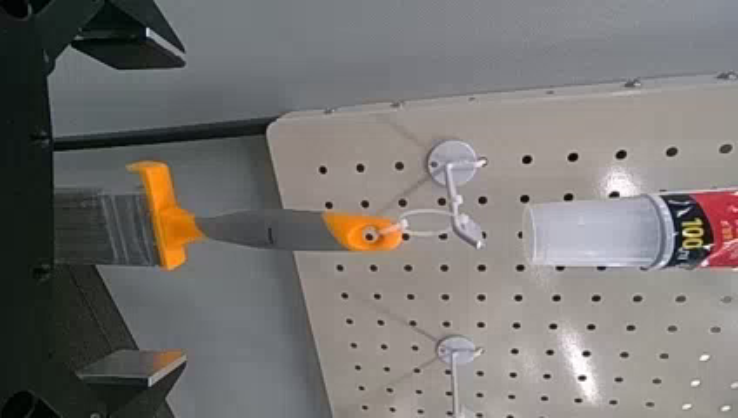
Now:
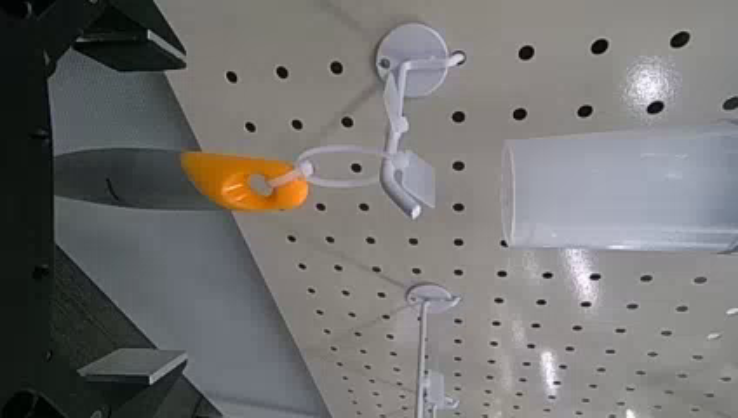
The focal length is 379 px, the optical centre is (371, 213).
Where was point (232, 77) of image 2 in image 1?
[323, 170]
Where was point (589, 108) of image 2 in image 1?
[571, 195]
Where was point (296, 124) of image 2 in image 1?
[364, 204]
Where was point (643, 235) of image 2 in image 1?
[608, 256]
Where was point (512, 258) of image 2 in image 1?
[524, 312]
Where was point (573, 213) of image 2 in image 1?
[568, 243]
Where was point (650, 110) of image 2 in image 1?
[610, 196]
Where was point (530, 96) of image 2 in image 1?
[531, 187]
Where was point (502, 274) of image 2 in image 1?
[516, 326]
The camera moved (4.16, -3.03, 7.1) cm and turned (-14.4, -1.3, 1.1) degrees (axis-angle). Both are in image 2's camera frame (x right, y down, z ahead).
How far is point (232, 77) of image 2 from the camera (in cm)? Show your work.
In image 1: (323, 170)
Lens distortion: small
With the camera's turn undone = (323, 170) rotated by (14.4, 1.3, -1.1) degrees = (327, 70)
Disparity in x = 327 - 232 = 95 px
Pixels from centre = 327 - 371 = -44 px
Depth = (focal length × move right - pixels from centre × move ahead) / disparity = (379 × 4.16 - (-44) × 7.1) / 95 = (1576.64 - (-312.4)) / 95 = 1889.04 / 95 = 19.9 cm
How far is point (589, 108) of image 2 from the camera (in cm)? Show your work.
In image 1: (571, 195)
Lens distortion: small
With the camera's turn undone = (571, 195) rotated by (14.4, 1.3, -1.1) degrees = (591, 91)
Disparity in y = 91 - 108 = -17 px
Pixels from centre = 91 - 213 = -122 px
Depth = (focal length × move down - pixels from centre × move ahead) / disparity = (379 × (-3.03) - (-122) × 7.1) / (-17) = (-1148.37 - (-866.2)) / (-17) = -282.17 / (-17) = 16.6 cm
